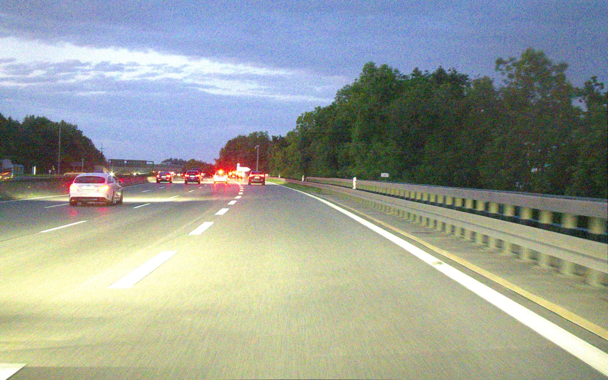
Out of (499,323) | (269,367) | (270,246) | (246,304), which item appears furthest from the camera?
(270,246)

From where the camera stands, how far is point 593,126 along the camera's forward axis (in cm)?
7238

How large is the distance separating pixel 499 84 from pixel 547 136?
15.6ft

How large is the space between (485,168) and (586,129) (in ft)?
26.7

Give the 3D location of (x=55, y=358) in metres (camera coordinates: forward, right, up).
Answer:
(8.78, -1.99, -1.38)

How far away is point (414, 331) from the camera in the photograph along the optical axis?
10500mm

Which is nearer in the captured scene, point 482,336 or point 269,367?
point 269,367

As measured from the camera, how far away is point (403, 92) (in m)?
79.3

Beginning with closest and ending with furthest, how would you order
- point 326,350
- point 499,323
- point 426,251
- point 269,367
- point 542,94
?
point 269,367
point 326,350
point 499,323
point 426,251
point 542,94

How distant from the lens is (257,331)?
1032 centimetres

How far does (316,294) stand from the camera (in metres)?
13.7

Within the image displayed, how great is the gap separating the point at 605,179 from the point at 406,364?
62530 millimetres

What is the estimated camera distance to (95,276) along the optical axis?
51.7 ft

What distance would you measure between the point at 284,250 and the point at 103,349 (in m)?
11.8

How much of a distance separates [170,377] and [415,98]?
67.2m

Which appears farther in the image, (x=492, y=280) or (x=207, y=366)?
(x=492, y=280)

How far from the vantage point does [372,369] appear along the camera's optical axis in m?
8.48

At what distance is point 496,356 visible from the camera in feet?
29.9

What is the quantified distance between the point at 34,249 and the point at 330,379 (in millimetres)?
14053

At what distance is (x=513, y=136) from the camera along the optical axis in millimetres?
68878

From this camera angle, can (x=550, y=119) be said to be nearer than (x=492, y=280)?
No

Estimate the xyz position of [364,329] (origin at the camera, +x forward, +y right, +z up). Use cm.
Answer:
(1066, 61, -140)

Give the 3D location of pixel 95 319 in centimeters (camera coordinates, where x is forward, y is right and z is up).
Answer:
(1113, -211, -136)
